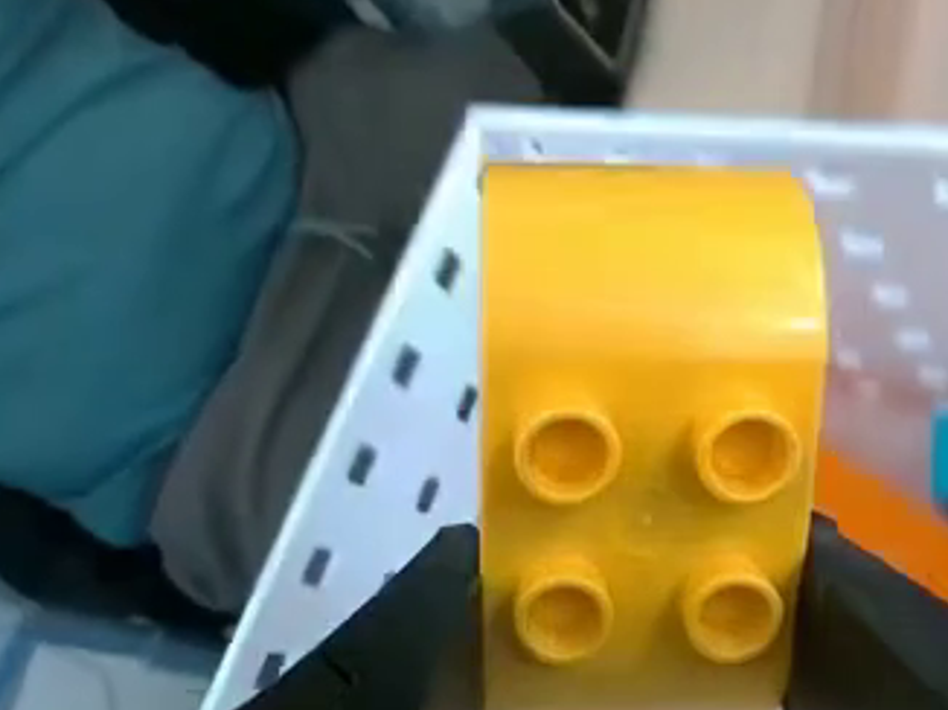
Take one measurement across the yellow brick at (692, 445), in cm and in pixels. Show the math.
Real span ≈ 3.0 cm
Endpoints: (481, 445), (815, 445)
Span in pixels = 815 − 481 = 334 px
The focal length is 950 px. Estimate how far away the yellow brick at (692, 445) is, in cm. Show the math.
Distance = focal length × real span ÷ span in pixels = 950 × 3.0 ÷ 334 = 8.5 cm
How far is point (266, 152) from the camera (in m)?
0.603
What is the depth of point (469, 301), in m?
0.181
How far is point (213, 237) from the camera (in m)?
0.582
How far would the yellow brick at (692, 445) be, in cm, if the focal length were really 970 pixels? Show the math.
Distance = focal length × real span ÷ span in pixels = 970 × 3.0 ÷ 334 = 8.7 cm
